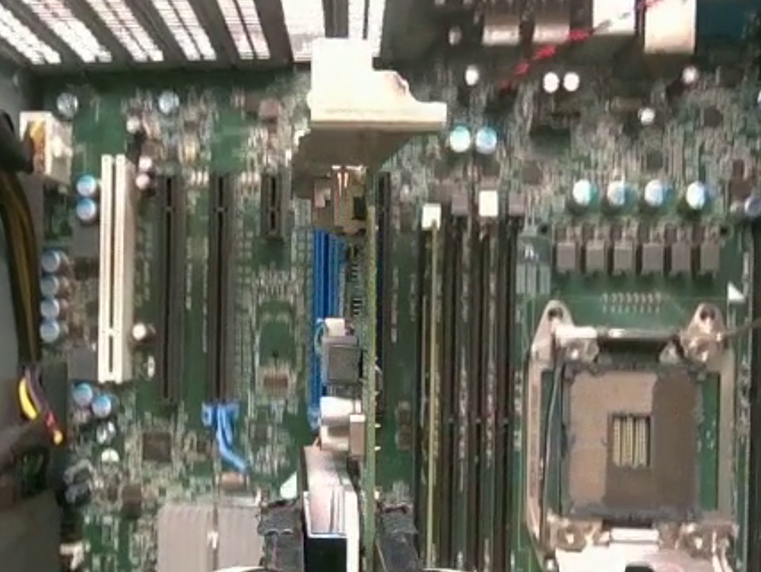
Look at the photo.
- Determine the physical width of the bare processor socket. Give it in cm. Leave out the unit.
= 7.6
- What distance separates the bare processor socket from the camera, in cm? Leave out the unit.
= 26.4
